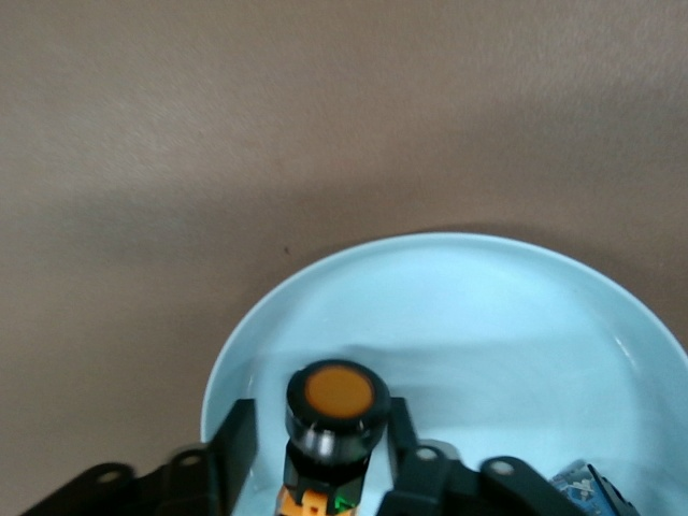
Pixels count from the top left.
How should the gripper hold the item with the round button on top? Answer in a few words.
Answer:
Gently by its sides, without pressing the button.
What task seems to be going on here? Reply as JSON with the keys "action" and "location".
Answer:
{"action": "picking up or placing a push-button switch", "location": "plate"}
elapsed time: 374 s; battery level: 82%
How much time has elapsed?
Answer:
The elapsed time is 374 s.
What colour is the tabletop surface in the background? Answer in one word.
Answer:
Brown
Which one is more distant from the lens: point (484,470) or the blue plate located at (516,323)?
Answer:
The blue plate located at (516,323) is further away.
